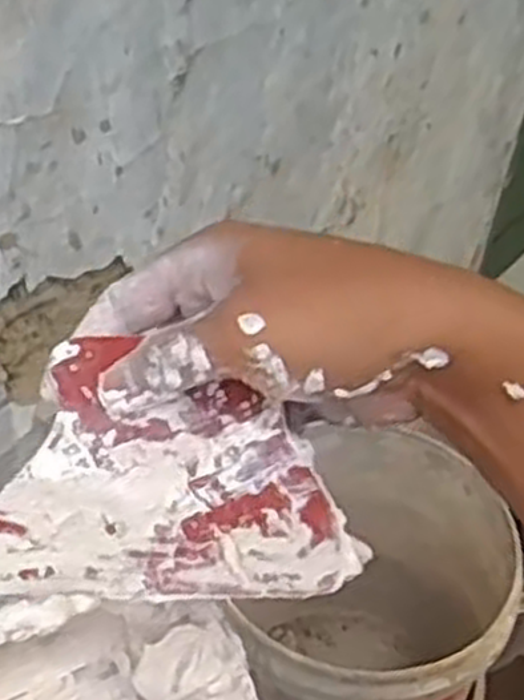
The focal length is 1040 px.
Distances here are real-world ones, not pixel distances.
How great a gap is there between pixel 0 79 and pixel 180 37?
0.469 feet

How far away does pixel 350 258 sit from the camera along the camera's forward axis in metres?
0.338

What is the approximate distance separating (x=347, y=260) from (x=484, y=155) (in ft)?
3.204

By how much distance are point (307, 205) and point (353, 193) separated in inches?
3.59

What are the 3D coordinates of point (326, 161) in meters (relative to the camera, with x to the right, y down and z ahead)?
(0.055, -0.159, 0.918)

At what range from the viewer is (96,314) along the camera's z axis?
1.275ft

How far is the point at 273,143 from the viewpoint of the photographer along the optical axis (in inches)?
32.17

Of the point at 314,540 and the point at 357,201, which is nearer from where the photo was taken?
the point at 314,540

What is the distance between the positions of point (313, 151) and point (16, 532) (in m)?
0.604

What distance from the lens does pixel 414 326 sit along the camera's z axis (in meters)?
0.334

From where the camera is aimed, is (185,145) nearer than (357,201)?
Yes

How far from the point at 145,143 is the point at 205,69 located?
0.207 ft

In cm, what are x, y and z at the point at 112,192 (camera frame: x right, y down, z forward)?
(-9.6, -9.9, 67.5)

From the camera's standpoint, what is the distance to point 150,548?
323 millimetres

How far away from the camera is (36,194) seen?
614 millimetres

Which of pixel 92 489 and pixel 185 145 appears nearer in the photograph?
pixel 92 489

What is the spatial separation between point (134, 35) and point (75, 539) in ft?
1.230

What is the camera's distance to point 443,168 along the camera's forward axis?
1.188 metres

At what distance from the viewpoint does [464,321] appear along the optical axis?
33.6 centimetres

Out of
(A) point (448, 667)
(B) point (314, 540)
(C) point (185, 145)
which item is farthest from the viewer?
(A) point (448, 667)

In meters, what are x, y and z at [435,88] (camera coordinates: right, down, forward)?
(0.165, -0.247, 1.034)

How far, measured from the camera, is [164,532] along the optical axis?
0.326 metres

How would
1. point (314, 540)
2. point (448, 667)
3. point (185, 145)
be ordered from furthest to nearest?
point (448, 667)
point (185, 145)
point (314, 540)
